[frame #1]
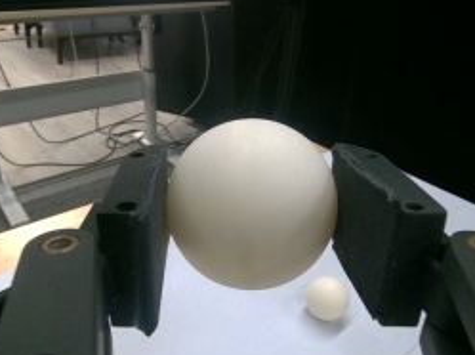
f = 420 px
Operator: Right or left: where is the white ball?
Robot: Right
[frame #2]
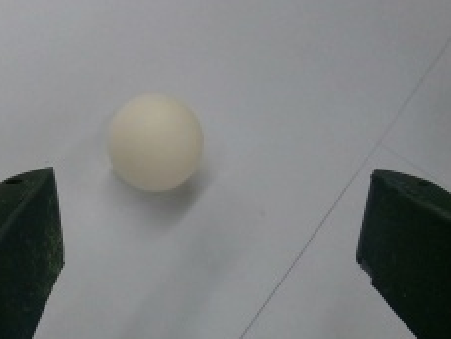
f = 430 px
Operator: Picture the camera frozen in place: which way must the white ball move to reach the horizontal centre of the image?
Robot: Right
